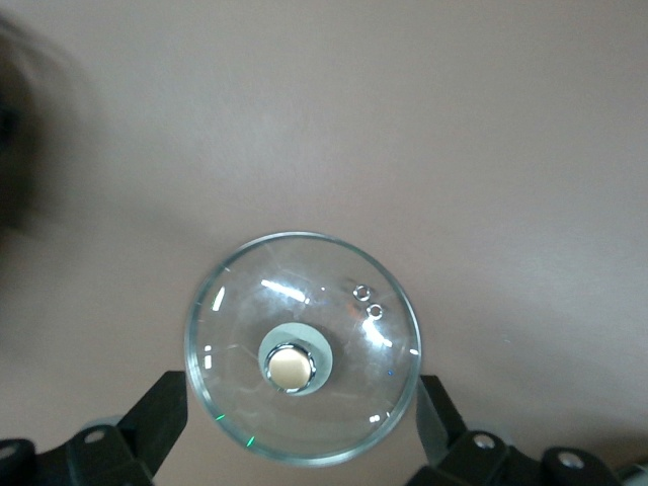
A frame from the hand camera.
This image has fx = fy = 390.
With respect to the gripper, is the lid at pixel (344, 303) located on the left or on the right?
right
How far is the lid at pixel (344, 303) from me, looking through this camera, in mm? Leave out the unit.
397
